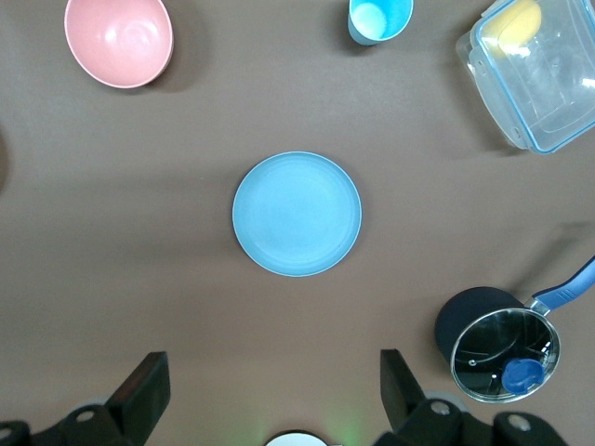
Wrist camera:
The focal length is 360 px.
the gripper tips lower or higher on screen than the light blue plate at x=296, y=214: Lower.
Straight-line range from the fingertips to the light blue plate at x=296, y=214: 16.8 inches.
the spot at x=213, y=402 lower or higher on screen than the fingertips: Lower.
